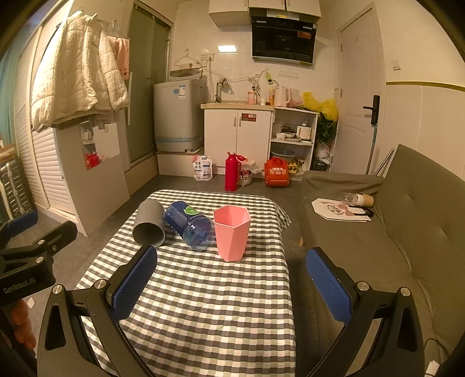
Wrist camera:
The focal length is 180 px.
Would pushing the pink hexagonal cup to the left, as seen from the camera, move it toward the grey cylindrical tumbler?
yes
When the pink hexagonal cup is pulled away from the grey cylindrical tumbler, which side of the pink hexagonal cup goes last, left or right?
left
